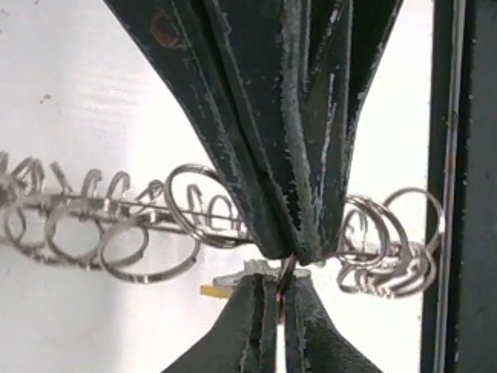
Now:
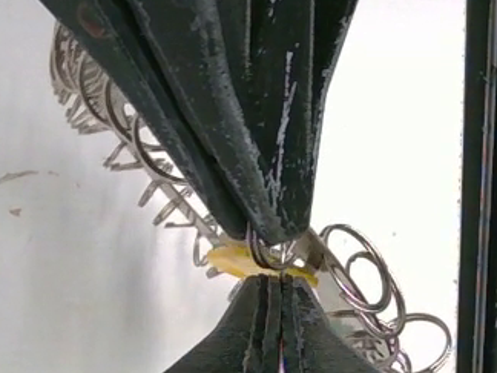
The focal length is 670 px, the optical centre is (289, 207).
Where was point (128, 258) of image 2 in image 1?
[105, 292]
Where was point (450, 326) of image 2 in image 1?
[414, 359]
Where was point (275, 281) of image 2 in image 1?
on the gripper
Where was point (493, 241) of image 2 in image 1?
[453, 279]
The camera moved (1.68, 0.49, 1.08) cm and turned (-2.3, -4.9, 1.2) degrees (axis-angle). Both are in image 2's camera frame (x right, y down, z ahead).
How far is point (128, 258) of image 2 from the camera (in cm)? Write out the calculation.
In image 1: (105, 292)
Lens distortion: small
Without the rotation = (105, 292) rotated by (2.3, 4.9, -1.2) degrees = (167, 267)
Shift in x = 167 − 128 = 39 px
Pixels from centre = 167 − 289 = -122 px
Depth = (focal length × move right − pixels from centre × move ahead) ÷ shift = (670 × 1.68 − (-122) × 1.08) ÷ 39 = (1125.6 − (-131.76)) ÷ 39 = 1257.36 ÷ 39 = 32.2 cm
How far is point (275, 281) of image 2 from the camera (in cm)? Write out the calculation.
In image 1: it moves with the camera, so can't triangulate
Depth ≈ 13.8 cm
